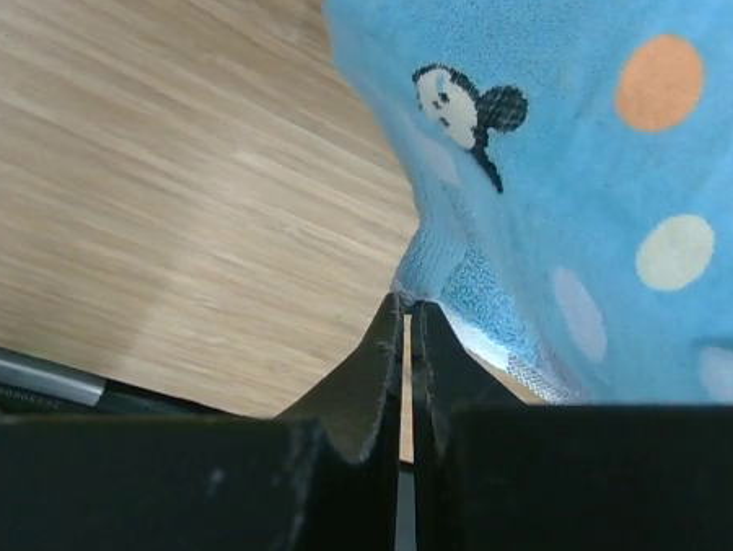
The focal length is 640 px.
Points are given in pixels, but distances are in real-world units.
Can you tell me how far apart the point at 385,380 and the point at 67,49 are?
0.195 m

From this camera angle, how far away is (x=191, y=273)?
0.278 m

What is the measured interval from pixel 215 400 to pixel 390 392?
23.1 cm

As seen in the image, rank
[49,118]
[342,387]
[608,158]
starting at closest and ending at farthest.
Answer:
[342,387] < [49,118] < [608,158]

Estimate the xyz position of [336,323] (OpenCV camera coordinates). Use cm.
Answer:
(-1.3, 2.2, 30.2)

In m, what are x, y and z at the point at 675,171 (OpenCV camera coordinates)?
(0.149, -0.050, 0.294)

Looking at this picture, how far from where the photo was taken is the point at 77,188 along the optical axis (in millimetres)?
253

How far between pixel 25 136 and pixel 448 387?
0.213 metres

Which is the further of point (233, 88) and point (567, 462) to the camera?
point (233, 88)

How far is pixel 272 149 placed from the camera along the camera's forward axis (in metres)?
0.258

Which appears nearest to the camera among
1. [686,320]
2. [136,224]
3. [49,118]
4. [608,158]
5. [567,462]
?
[567,462]

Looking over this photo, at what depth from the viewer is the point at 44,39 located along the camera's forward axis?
227mm

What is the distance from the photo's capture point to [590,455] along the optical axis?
0.033 m

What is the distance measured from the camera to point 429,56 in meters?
0.250

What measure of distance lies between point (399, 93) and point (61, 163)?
131 mm

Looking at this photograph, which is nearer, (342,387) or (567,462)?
(567,462)

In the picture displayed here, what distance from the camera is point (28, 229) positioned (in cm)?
25.7

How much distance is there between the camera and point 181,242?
270 millimetres

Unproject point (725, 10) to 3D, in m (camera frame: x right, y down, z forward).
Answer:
(0.158, -0.116, 0.260)

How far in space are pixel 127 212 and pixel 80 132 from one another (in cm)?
3.5

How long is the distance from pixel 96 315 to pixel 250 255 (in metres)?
0.068

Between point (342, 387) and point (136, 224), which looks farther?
point (136, 224)

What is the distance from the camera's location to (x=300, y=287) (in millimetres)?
290
